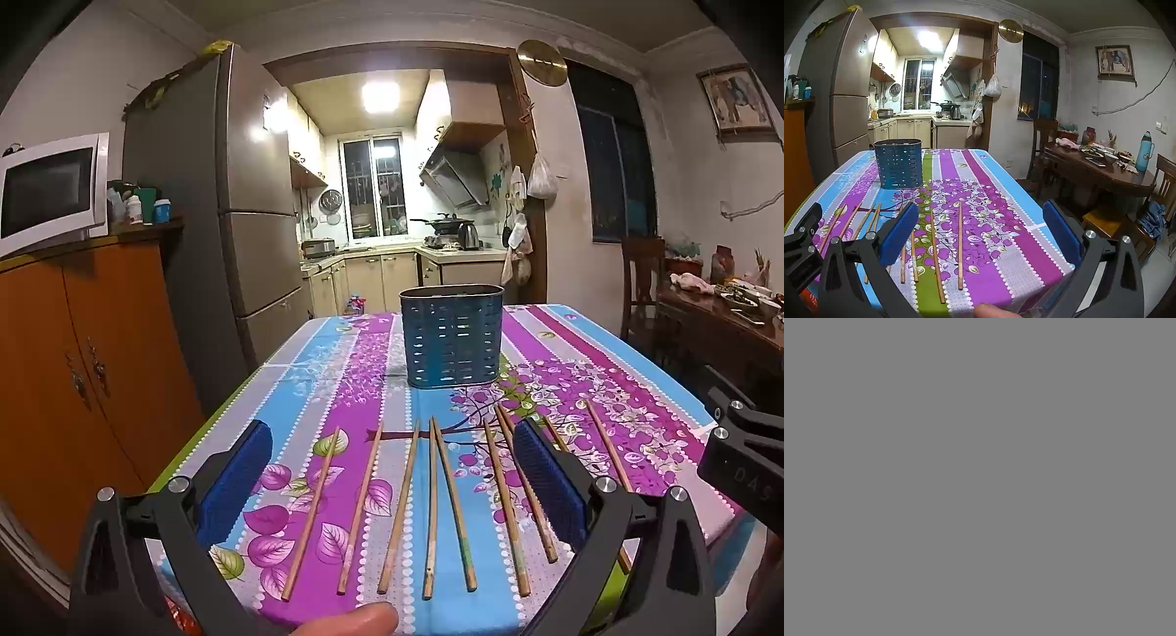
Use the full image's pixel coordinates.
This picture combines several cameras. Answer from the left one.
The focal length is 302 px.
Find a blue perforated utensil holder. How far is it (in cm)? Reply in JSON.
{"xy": [451, 337], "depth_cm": 42.1}
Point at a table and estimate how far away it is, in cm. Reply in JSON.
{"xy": [637, 362], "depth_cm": 42.1}
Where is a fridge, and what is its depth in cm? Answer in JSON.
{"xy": [211, 220], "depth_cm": 80.2}
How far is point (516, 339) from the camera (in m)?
0.595
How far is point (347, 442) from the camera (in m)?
0.347
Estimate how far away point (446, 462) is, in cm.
29.6
